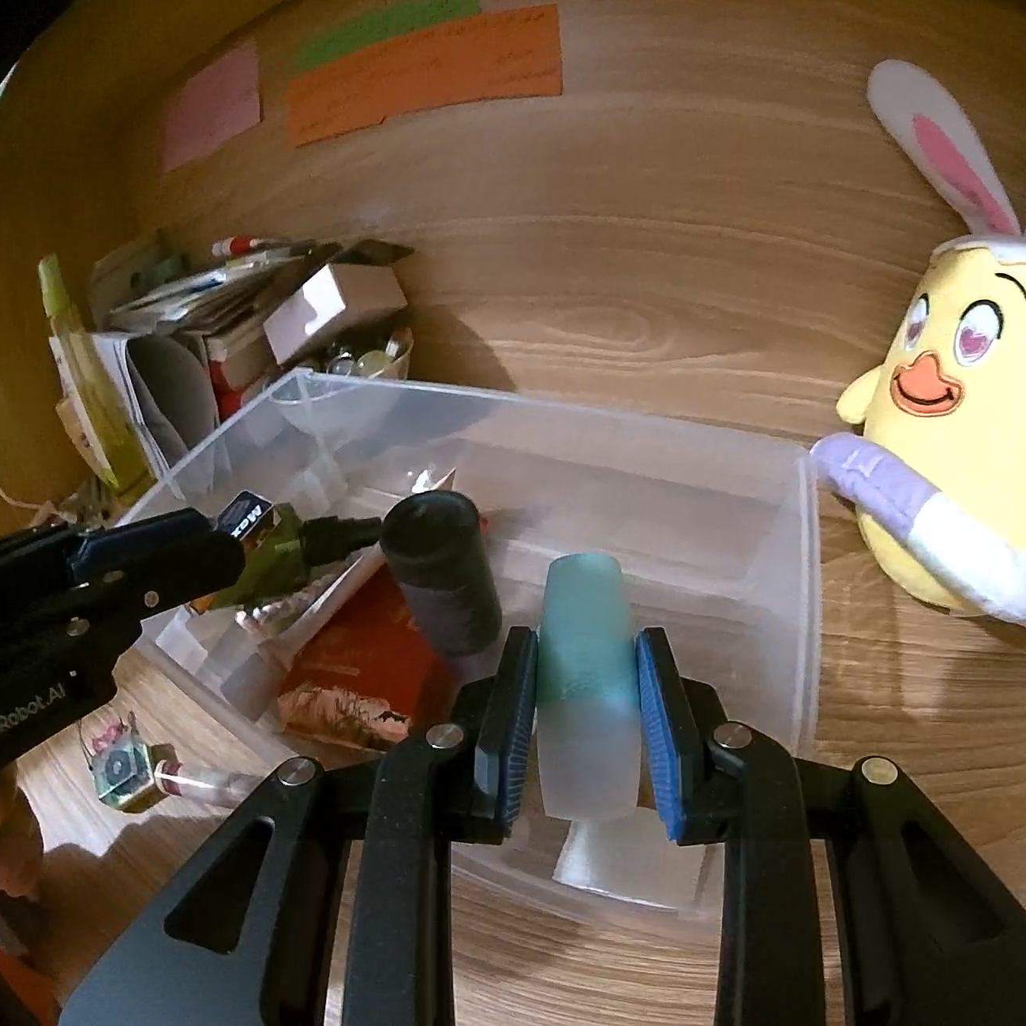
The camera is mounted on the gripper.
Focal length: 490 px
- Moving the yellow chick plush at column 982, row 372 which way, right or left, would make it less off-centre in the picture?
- left
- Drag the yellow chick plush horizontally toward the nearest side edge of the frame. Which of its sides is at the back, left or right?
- left
